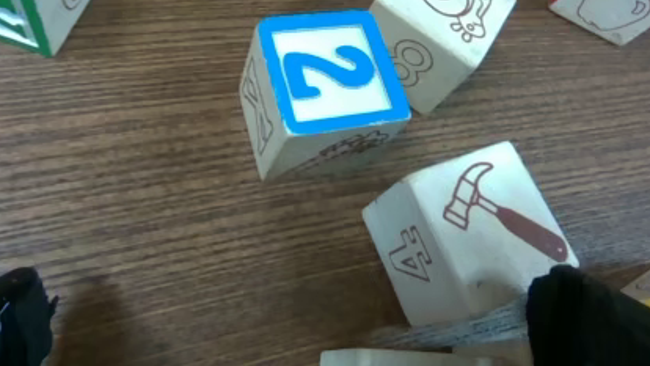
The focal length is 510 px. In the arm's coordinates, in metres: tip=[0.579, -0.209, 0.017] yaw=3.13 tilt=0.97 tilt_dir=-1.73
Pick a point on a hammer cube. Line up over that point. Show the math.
Hammer cube: at (467, 233)
Spot straight below the gripper: (264, 314)
Error right in the picture ≈ 0.036 m
Error up in the picture ≈ 0.013 m
Picture right, in the arm's axes = (cos(yaw), sin(yaw)) = (cos(3.13), sin(3.13)) = (-1.000, 0.012)
Picture up, in the arm's axes = (-sin(yaw), cos(yaw)) = (-0.012, -1.000)
Move = error right × picture right + error up × picture up = 0.036 × (-1.000, 0.012) + 0.013 × (-0.012, -1.000) = (-0.036, -0.013) m
Goal = tip + move = (0.579, -0.209) + (-0.036, -0.013) = (0.543, -0.222) m
Distance to move = √((-0.036)² + (-0.013)²) = 0.038 m
Lined up before moving (within 0.02 m)? 0.038 ≥ 0.02, so no
